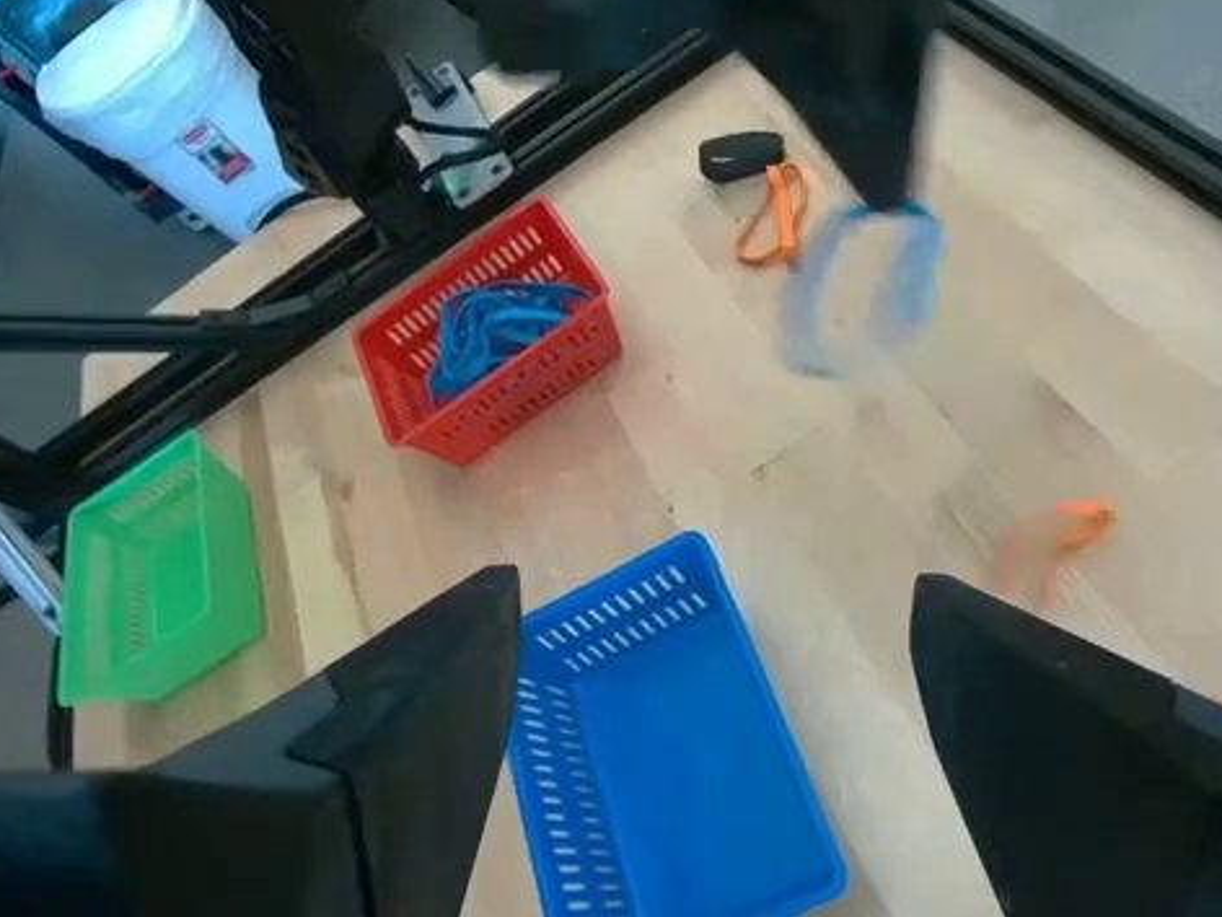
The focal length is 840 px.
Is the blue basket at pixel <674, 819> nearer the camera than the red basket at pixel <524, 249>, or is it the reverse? That's the blue basket.
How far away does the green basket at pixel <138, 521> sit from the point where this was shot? Around 22.9 inches.
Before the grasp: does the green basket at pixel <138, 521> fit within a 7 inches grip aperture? yes
